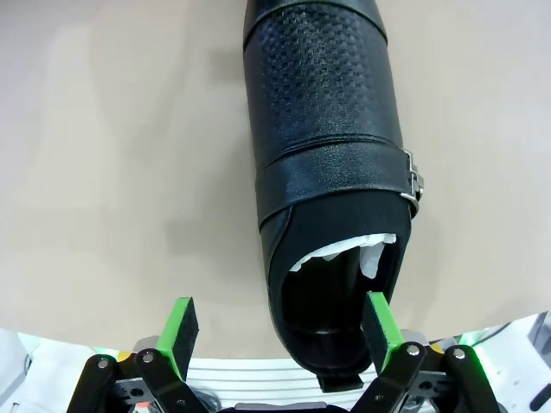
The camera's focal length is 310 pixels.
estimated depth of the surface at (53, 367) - 14 inches.
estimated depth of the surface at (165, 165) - 8 inches.
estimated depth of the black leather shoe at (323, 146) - 5 inches.
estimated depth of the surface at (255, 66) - 6 inches.
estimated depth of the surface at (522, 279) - 11 inches.
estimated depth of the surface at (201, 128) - 8 inches.
